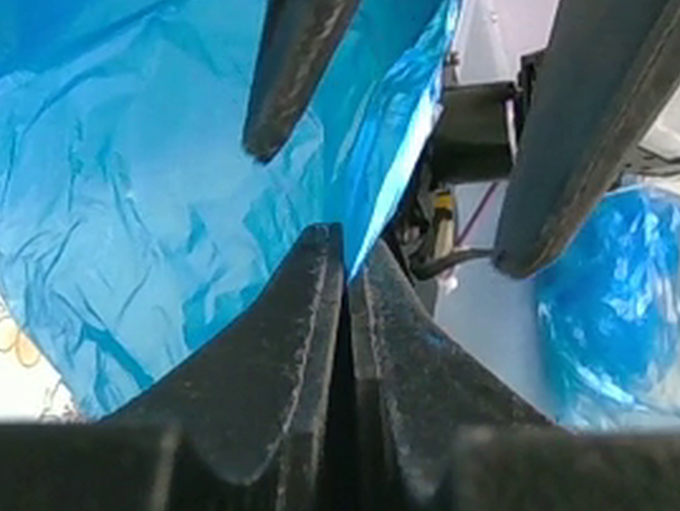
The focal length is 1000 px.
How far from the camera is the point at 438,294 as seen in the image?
25.65 inches

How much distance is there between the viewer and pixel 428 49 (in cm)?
14.2

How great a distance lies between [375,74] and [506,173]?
47.1 cm

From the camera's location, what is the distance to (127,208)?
178 millimetres

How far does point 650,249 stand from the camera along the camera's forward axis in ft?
3.139

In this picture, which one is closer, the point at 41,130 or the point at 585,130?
the point at 585,130

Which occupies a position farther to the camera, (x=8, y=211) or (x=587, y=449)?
(x=8, y=211)

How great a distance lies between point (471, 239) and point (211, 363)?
65.5 cm

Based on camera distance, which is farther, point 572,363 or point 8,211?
point 572,363

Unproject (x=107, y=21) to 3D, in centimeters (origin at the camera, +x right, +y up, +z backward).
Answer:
(-4.4, 4.4, -18.3)

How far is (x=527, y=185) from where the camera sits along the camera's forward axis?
0.156 metres

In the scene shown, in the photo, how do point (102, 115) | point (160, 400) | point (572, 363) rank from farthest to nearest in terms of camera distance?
point (572, 363)
point (102, 115)
point (160, 400)

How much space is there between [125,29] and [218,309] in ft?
0.181

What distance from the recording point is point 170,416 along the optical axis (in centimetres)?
8.0

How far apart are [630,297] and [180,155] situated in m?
0.827

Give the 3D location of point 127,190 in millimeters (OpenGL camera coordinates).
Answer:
(-38, 12, -178)

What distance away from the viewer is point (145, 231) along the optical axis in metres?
0.176

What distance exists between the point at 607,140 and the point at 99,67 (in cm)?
9.5

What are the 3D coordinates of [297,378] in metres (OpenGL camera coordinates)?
(-0.004, -0.011, -0.089)

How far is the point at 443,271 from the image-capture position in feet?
2.101

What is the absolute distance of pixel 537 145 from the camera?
6.25 inches

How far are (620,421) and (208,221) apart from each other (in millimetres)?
903

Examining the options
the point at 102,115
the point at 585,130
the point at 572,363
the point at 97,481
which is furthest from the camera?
the point at 572,363
